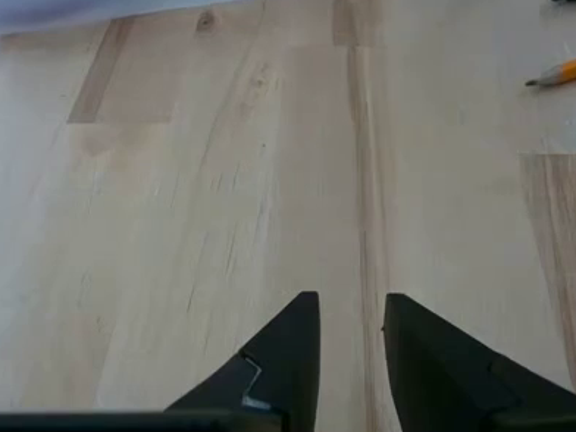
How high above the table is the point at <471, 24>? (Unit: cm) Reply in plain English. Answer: It's 0 cm up.
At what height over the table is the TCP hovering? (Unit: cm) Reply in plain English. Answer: I'd estimate 4 cm.
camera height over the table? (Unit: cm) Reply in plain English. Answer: It's 14 cm up.
